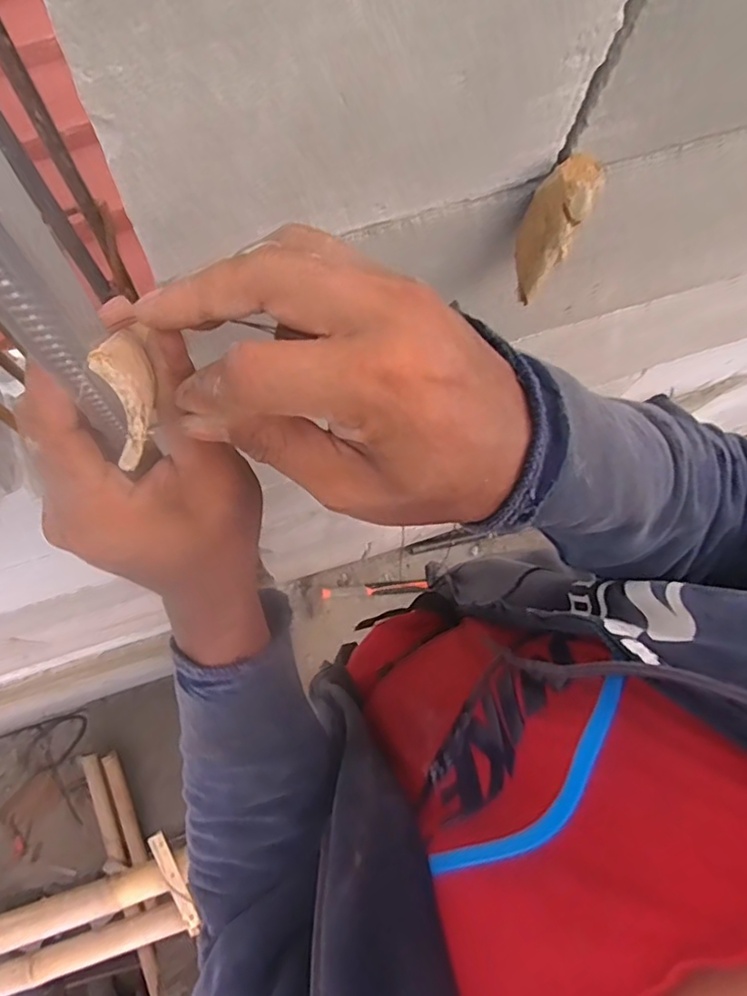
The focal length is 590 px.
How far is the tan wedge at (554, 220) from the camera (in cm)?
34.9
